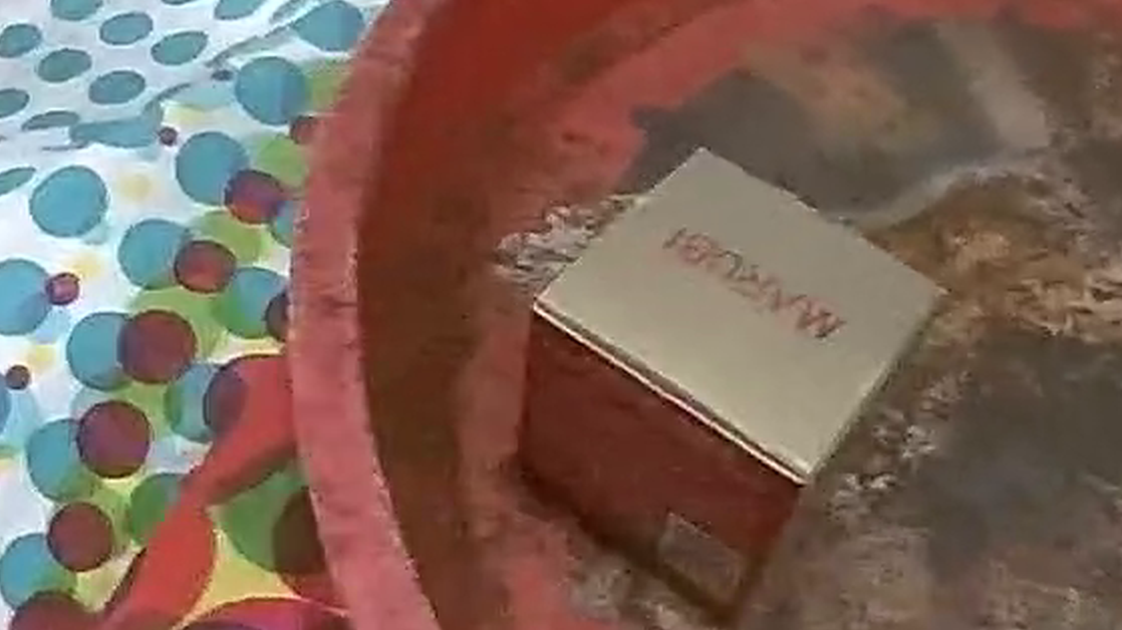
Measured across, the small box at (717, 338) comes to 4.4 cm.
